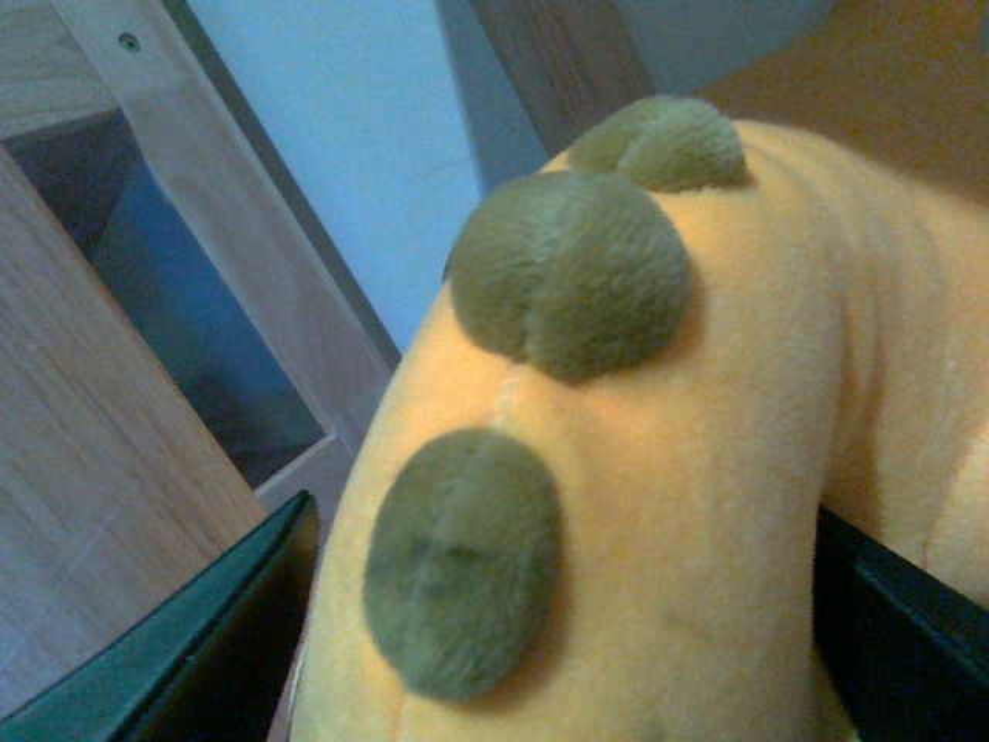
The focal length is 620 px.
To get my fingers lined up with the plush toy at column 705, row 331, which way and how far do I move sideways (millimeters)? right: 15 millimeters
